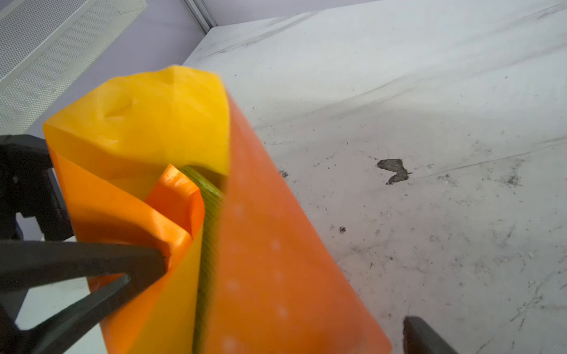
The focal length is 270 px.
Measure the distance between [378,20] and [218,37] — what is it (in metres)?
0.372

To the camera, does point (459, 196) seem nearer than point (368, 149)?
Yes

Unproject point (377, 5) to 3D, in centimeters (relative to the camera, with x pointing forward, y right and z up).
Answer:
(41.1, 14.2, 24.1)

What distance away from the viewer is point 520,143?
223 mm

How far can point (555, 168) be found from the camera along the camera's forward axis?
0.203 m

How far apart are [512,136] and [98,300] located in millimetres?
306

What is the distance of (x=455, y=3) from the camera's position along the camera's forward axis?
341 millimetres

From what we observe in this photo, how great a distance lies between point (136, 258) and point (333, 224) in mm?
177

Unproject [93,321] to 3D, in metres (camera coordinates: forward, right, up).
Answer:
(0.120, -0.083, -0.059)

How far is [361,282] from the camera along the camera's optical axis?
220mm

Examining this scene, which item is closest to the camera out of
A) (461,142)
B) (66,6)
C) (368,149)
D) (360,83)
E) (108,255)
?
(108,255)

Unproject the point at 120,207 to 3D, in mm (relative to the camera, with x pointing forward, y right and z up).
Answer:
(126, -75, -13)

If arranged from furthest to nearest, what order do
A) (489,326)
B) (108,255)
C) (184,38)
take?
(184,38) > (489,326) > (108,255)

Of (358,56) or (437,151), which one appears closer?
(437,151)

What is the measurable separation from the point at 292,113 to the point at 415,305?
252 mm

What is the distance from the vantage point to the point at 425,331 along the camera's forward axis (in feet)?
0.272

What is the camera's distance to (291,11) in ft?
1.786

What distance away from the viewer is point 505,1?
30.6 cm

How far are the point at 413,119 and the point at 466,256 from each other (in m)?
0.136

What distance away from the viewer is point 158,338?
6.5cm

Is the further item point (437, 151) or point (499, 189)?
point (437, 151)

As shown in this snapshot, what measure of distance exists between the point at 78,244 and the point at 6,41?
49.9 centimetres

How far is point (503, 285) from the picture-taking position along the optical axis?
181mm
